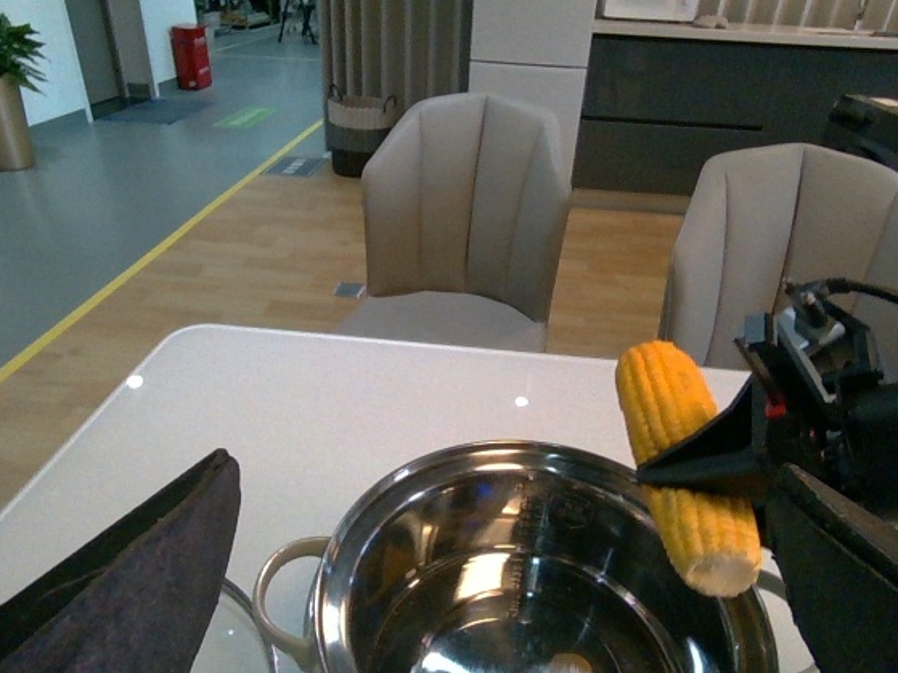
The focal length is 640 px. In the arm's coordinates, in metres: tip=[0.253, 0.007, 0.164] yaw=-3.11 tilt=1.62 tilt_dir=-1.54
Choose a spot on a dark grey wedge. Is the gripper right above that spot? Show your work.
Dark grey wedge: at (106, 591)
Spot straight below the gripper: below the image
Gap right in the image ~ -0.046 m
Gap up in the image ~ -0.032 m, ignoring height (the point only appears above the landing spot because of the viewpoint)
Image right, in the arm's axes = (cos(yaw), sin(yaw)) = (cos(-3.11), sin(-3.11)) = (-1.000, -0.032)
Image up, in the arm's axes = (-sin(yaw), cos(yaw)) = (0.032, -1.000)
Move = gap right * image right + gap up * image up = -0.046 * (-1.000, -0.032) + (-0.032) * (0.032, -1.000) = (0.045, 0.033) m
New position = tip + move = (0.253, 0.007) + (0.045, 0.033) = (0.298, 0.040) m
Distance to move = sqrt(0.045**2 + 0.033**2) = 0.056 m
Lined up (within 0.02 m)? 0.056 >= 0.02, so no
